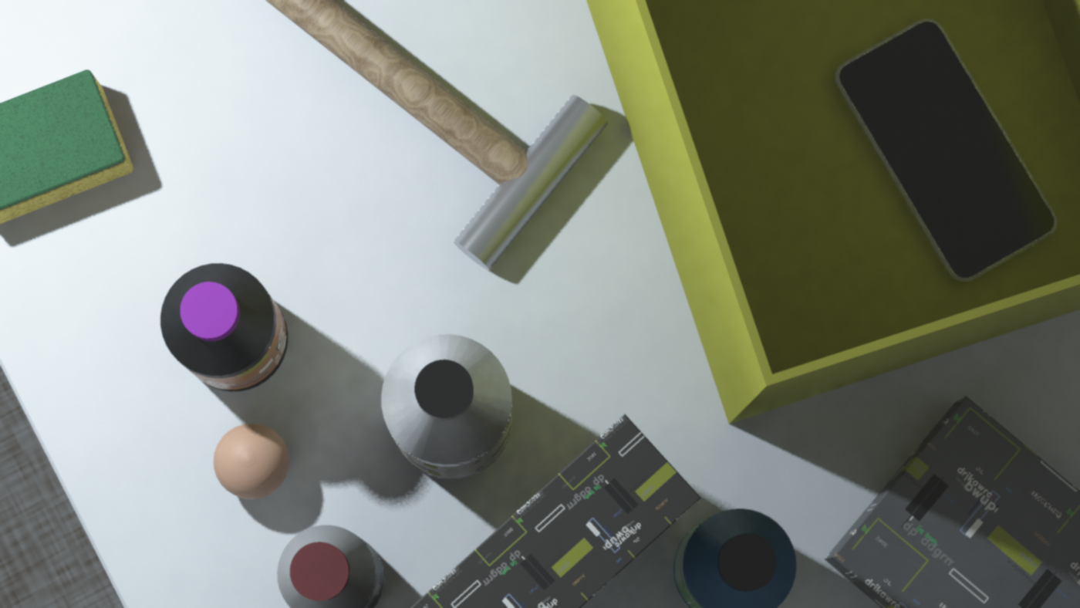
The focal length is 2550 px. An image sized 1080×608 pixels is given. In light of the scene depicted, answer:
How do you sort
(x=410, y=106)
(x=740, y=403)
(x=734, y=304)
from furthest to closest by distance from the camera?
(x=410, y=106), (x=740, y=403), (x=734, y=304)

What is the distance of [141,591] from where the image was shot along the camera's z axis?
1456 millimetres

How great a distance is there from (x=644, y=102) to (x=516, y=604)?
0.950ft

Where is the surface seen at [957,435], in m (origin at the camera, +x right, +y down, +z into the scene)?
(0.234, 0.074, 1.433)

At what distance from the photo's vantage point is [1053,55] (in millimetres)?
1500

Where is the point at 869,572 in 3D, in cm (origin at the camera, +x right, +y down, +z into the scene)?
(18.4, 15.0, 142.2)

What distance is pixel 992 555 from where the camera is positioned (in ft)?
4.673

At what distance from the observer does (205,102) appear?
149.4 cm

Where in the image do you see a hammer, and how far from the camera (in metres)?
(460,126), 1.468 metres

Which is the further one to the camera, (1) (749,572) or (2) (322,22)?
(2) (322,22)

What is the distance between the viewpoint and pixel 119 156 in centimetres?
145.0

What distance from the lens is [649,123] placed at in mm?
1390

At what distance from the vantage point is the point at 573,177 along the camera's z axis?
58.69 inches

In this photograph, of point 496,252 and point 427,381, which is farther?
point 496,252

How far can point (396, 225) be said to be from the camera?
1.486 metres

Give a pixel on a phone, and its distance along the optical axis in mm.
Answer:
(945, 150), 1484 mm

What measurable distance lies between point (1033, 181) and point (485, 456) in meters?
0.367

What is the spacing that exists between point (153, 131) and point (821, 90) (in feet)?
1.284

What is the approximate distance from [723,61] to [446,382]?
315 mm
